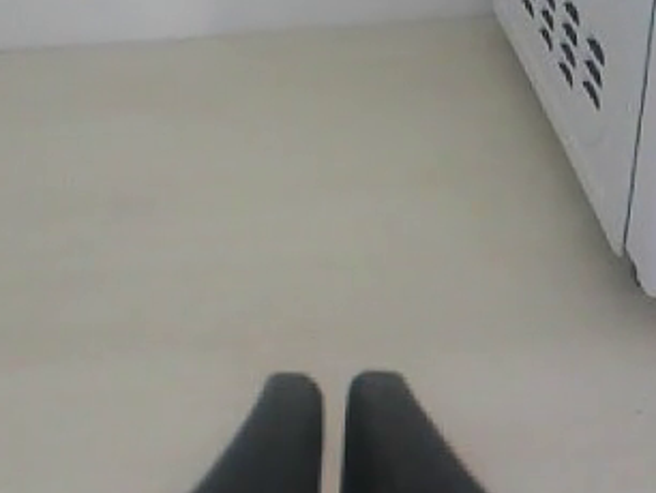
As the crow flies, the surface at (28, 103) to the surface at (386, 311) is 31 cm.
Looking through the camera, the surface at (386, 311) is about 44 cm away.
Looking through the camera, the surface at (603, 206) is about 44 cm away.
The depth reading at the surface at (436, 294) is 45 cm.
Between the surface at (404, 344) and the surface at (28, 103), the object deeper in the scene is the surface at (28, 103).
